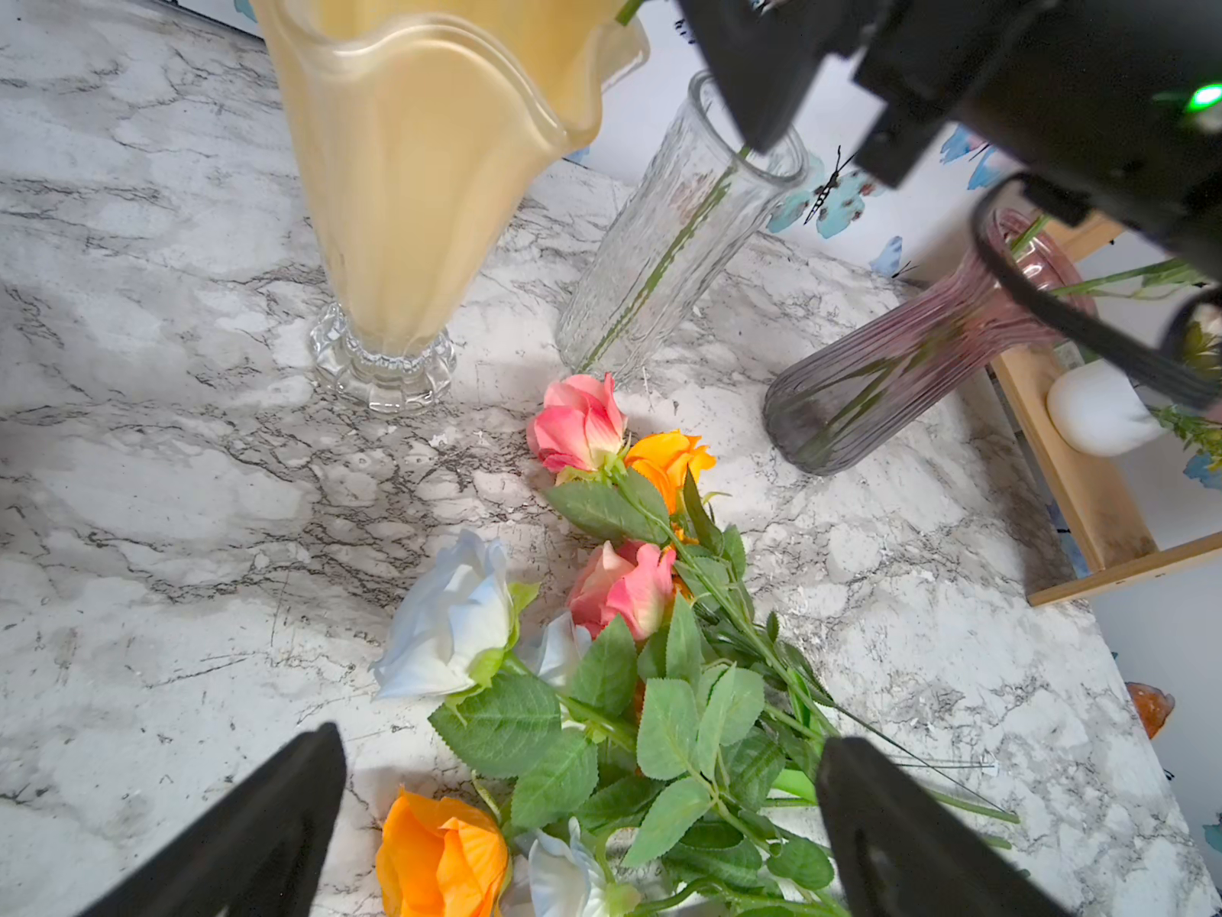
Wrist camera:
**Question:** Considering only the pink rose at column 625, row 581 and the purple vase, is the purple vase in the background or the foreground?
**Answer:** the background

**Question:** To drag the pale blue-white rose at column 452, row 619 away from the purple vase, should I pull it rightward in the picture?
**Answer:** no

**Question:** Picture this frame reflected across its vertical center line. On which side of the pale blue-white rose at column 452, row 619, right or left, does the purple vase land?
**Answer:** left

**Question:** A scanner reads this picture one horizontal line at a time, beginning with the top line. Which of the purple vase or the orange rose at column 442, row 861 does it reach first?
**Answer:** the purple vase

